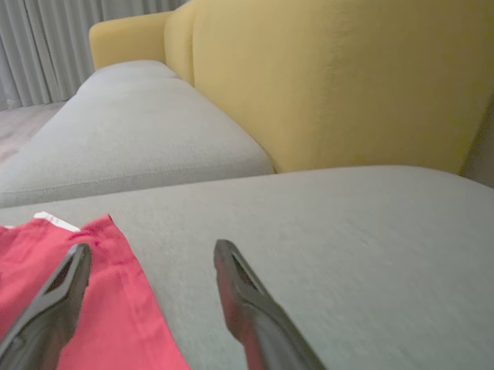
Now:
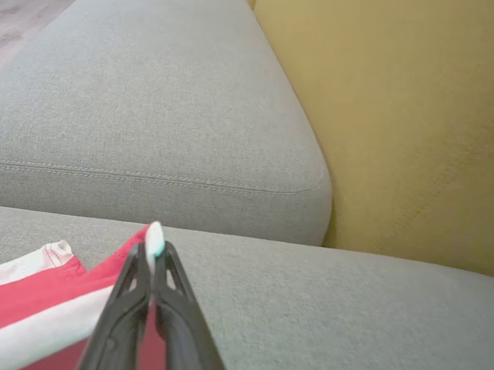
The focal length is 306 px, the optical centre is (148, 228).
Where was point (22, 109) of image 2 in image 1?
[47, 158]
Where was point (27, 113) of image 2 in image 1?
[51, 159]
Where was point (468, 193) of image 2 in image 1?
[338, 120]
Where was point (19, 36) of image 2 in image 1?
[16, 150]
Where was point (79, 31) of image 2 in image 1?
[71, 117]
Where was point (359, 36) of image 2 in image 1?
[253, 67]
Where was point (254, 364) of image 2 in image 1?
[218, 202]
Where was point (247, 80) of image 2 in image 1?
[194, 115]
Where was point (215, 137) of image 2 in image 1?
[178, 144]
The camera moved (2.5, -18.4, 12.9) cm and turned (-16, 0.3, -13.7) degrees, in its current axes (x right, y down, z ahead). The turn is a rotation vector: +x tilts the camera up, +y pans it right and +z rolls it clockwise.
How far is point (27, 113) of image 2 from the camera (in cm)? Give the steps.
Match in image 1: (51, 159)
Lens distortion: small
Without the rotation = (51, 159) rotated by (16, -0.3, 13.7) degrees = (70, 36)
Parallax in y = 36 − 113 = -77 px
Pixels from centre = 36 − 228 = -192 px
Depth = (focal length × move down − pixels from centre × move ahead) / parallax = (306 × (-18.4) − (-192) × 12.9) / (-77) = (-5630.4 − (-2476.8)) / (-77) = -3153.6 / (-77) = 41.0 cm
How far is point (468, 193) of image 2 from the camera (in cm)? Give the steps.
Match in image 1: (338, 120)
Lens distortion: too large to triangulate
Depth by eye ≈ 29.2 cm
